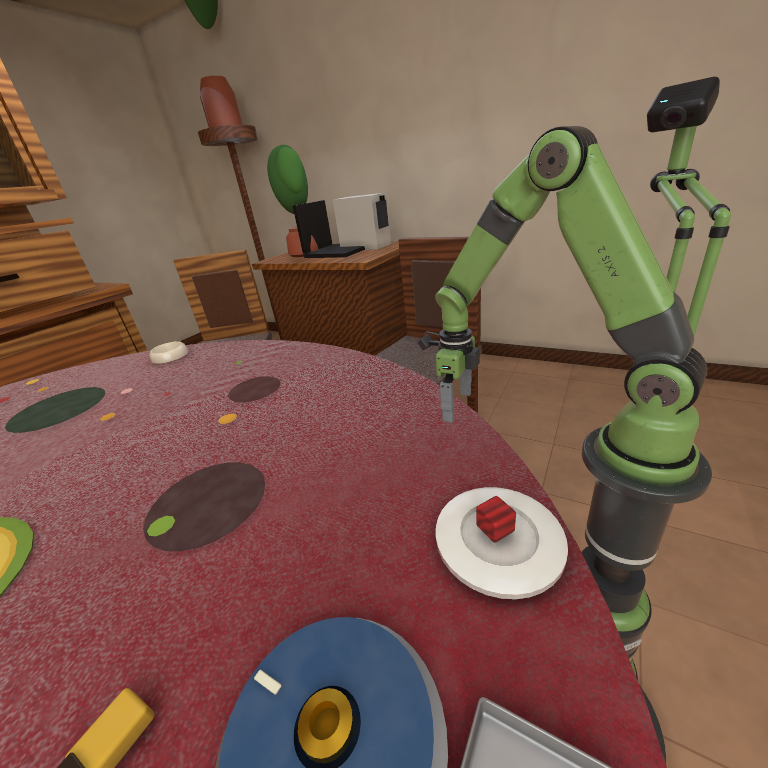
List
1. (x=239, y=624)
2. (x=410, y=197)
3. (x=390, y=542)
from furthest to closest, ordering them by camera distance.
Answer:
(x=410, y=197)
(x=390, y=542)
(x=239, y=624)

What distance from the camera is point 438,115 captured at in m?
2.465

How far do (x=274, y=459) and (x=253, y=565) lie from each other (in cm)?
30.2

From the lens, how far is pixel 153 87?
11.323 ft

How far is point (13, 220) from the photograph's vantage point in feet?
7.341

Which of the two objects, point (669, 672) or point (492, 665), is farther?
point (669, 672)

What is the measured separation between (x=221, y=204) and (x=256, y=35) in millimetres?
1431

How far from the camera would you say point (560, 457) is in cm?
193.2

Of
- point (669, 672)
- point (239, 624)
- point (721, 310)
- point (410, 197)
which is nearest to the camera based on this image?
point (239, 624)

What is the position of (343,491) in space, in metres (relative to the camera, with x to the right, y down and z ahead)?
(-0.089, 0.237, 0.821)

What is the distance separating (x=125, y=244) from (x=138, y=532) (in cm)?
361.9

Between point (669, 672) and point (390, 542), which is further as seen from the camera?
point (669, 672)

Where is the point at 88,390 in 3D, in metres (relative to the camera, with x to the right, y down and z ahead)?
(-1.155, 0.025, 1.457)

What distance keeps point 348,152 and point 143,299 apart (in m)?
2.416

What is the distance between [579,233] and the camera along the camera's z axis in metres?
0.497

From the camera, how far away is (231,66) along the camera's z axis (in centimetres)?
300.7

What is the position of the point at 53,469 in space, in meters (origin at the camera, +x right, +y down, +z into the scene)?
(-0.910, 0.235, 1.026)

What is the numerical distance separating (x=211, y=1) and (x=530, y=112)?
95.06 inches

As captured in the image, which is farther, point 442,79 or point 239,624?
point 442,79

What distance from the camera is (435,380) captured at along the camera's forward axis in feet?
5.757

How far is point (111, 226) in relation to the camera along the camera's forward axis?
10.909 feet

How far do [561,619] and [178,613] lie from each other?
1.995ft

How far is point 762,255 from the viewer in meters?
2.035
